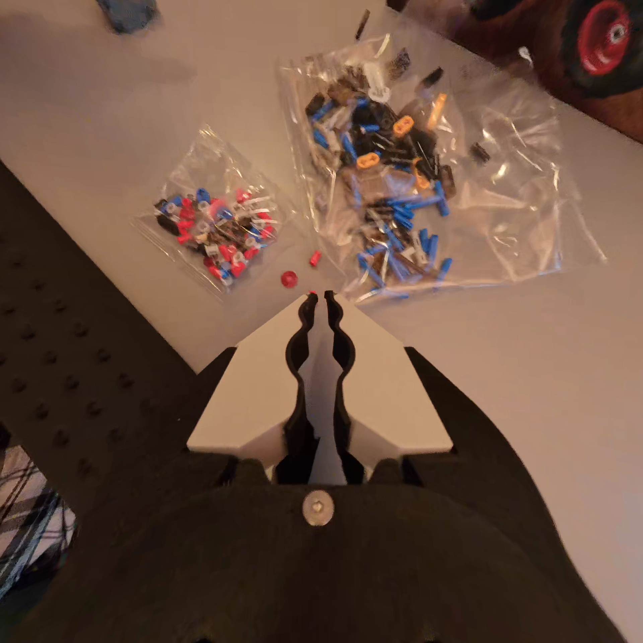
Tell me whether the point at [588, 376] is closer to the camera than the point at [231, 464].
no
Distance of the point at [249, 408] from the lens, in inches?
around 2.9 inches
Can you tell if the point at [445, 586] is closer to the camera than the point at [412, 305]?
yes
